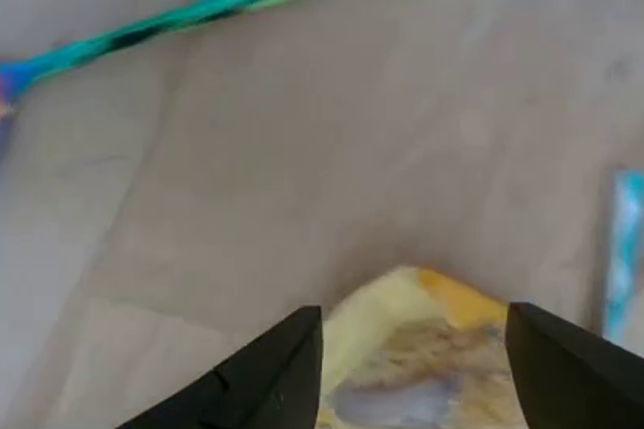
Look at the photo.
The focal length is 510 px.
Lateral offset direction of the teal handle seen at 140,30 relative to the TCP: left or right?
left
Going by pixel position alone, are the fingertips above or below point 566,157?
below
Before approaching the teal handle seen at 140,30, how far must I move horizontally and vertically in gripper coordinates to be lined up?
left 2.5 inches, up 2.3 inches
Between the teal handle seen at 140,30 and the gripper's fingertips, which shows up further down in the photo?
the gripper's fingertips
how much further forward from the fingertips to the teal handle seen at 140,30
roughly 1.4 inches
